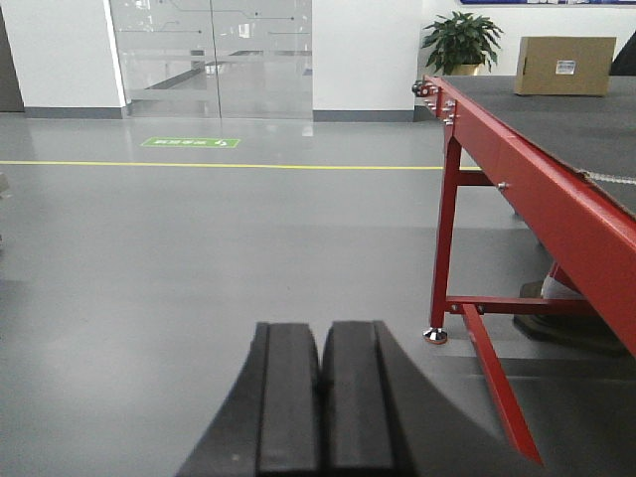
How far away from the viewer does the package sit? About 141 cm.
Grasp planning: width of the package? About 15 cm.
